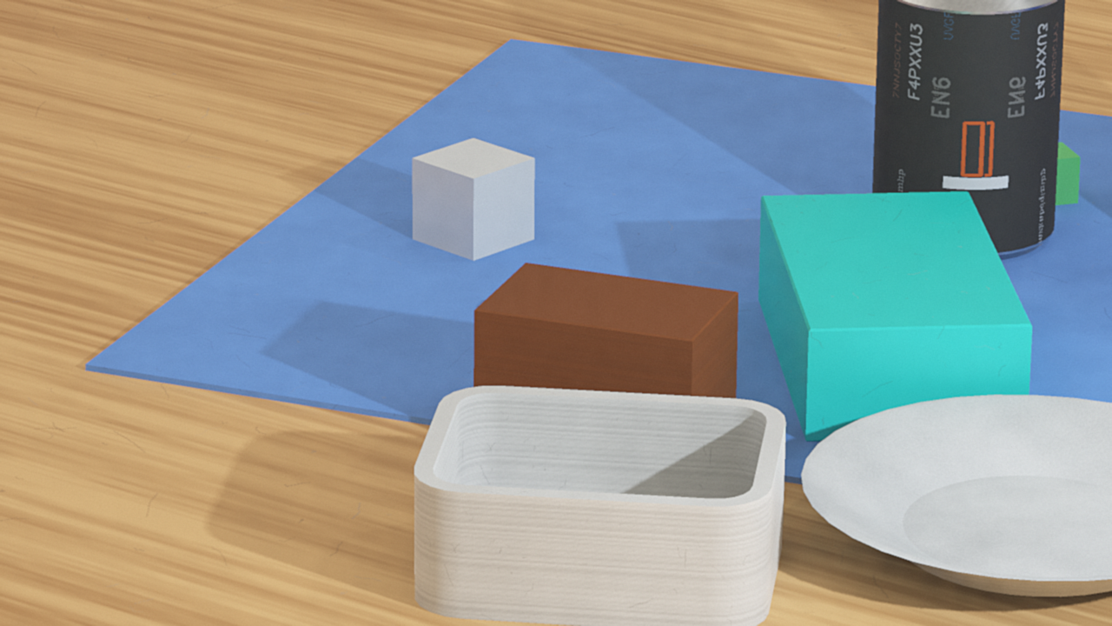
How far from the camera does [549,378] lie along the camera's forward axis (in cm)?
172.2

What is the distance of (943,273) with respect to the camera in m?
1.783

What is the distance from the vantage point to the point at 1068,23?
2219mm

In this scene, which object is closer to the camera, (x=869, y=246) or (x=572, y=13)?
(x=869, y=246)

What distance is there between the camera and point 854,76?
7.039 ft

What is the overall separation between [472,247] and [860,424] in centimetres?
26.0

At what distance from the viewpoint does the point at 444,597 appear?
1.606 m

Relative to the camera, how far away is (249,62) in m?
2.157

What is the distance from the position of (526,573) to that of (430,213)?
0.355 metres

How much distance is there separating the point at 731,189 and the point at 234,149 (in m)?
0.216

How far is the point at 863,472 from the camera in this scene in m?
1.686

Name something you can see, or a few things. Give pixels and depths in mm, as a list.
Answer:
- block (473, 198): 1907 mm
- tray (599, 533): 1590 mm

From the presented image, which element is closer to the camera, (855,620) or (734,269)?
(855,620)

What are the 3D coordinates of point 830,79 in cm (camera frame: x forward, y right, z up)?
(214.1, 12.3, 10.4)

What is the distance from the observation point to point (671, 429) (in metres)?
1.669

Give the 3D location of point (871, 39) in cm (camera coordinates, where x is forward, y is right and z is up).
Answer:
(219.5, 14.4, 12.5)

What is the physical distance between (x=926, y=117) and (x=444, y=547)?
0.383 meters

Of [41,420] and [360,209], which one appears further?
[360,209]
